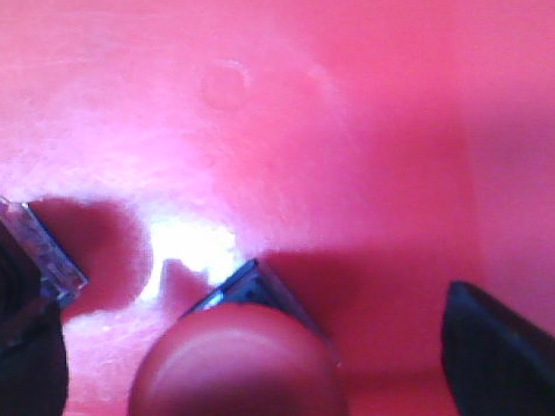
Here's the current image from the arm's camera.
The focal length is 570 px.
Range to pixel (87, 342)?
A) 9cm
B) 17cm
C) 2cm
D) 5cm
B
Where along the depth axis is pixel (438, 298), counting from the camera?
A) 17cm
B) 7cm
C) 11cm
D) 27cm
A
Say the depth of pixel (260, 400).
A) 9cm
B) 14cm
A
